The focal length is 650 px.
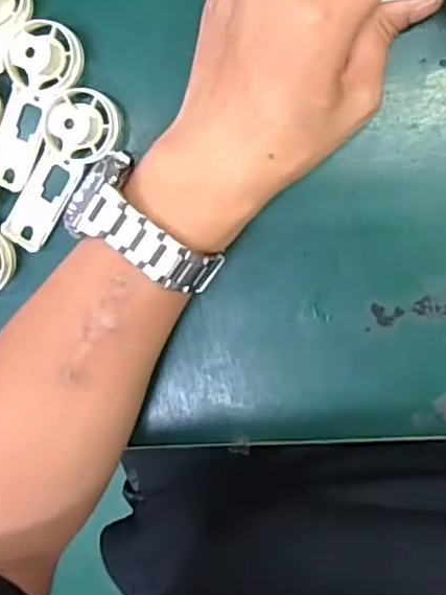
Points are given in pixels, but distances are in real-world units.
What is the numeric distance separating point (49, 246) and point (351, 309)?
169 mm

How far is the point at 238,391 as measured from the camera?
0.36 m

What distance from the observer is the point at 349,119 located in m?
0.28

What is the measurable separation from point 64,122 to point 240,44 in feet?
0.34

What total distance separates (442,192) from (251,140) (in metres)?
0.11

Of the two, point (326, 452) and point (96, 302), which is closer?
point (96, 302)

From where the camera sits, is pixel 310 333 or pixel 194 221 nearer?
pixel 194 221

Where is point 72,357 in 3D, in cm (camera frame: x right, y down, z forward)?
(-7.0, 2.6, 31.0)

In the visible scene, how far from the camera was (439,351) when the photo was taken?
0.34 metres

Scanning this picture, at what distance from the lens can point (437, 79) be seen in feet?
1.03

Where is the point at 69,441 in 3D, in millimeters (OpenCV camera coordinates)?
(-71, 64, 315)

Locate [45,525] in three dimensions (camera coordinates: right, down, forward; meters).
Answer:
(-0.086, 0.107, 0.336)

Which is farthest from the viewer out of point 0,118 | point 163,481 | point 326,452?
point 163,481

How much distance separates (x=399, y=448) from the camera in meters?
0.44

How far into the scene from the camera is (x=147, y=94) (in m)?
0.34

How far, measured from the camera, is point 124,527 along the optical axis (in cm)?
57.7

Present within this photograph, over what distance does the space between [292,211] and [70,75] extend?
0.14 metres

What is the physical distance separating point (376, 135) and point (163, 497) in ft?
1.19

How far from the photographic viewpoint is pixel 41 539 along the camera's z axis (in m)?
0.34

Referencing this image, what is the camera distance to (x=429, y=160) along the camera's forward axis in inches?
12.77

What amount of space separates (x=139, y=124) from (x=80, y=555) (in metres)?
0.35

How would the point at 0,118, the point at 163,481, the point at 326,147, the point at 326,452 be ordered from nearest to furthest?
the point at 326,147 → the point at 0,118 → the point at 326,452 → the point at 163,481

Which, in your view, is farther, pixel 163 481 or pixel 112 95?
pixel 163 481
